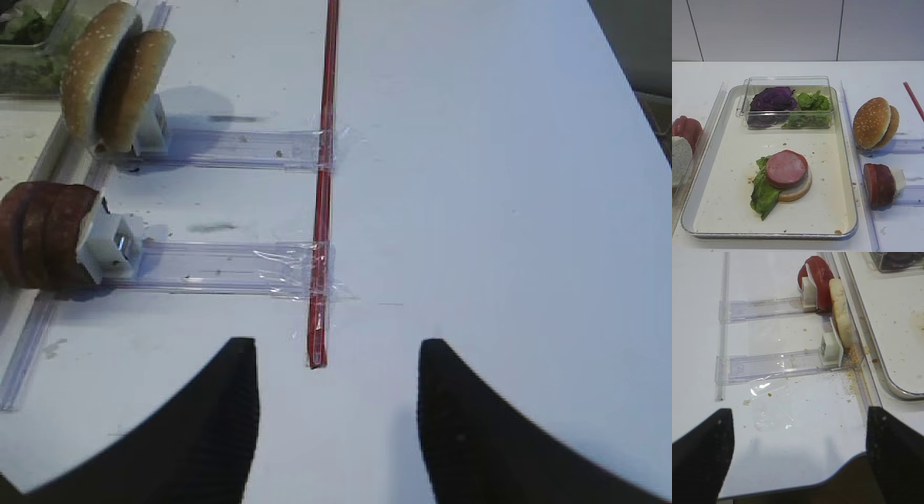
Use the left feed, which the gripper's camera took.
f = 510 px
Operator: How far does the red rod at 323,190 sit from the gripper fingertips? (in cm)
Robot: Roughly 27 centimeters.
